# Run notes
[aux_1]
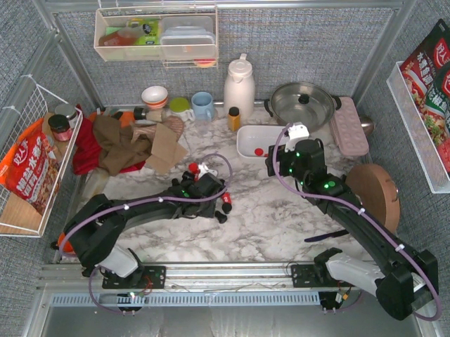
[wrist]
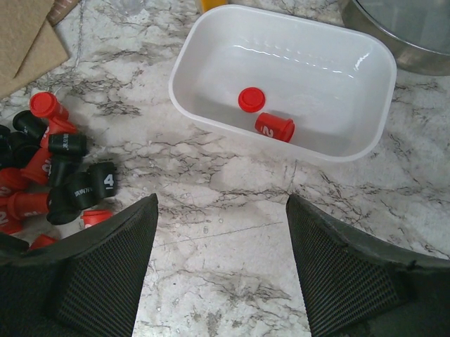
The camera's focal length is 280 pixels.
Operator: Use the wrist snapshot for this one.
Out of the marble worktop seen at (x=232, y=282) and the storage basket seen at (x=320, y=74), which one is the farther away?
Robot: storage basket
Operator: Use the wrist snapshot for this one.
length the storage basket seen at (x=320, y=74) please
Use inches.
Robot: 9.6
